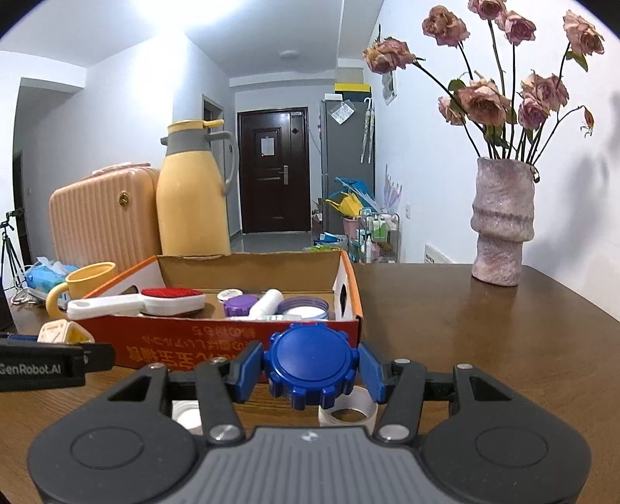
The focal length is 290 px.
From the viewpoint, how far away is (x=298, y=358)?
0.138 m

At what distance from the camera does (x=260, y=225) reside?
4774 millimetres

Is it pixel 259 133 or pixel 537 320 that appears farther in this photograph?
pixel 259 133

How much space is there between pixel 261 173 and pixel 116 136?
257.3 centimetres

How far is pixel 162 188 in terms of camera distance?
0.466 meters

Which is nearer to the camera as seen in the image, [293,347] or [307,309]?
[293,347]

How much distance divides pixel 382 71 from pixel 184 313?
1.491ft

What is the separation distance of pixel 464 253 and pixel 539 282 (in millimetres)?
587

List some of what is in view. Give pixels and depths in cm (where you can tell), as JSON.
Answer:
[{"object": "small white lid", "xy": [186, 417], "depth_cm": 19.8}, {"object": "adapter", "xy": [58, 333]}, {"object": "white open jar", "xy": [348, 408], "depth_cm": 22.2}, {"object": "blue ridged lid", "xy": [312, 366], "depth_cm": 13.4}]

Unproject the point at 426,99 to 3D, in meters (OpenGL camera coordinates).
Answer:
(0.617, 0.965, -1.228)

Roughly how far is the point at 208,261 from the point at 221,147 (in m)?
4.033

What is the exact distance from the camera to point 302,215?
183.67 inches

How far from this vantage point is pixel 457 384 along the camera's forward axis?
0.076 metres

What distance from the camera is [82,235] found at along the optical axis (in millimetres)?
472

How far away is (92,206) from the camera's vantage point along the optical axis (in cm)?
45.3

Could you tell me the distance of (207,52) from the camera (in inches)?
104.87

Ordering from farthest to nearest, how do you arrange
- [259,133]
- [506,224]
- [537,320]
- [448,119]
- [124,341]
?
[259,133]
[448,119]
[506,224]
[537,320]
[124,341]

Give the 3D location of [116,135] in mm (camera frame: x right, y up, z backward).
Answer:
(-2079, 1548, -2271)
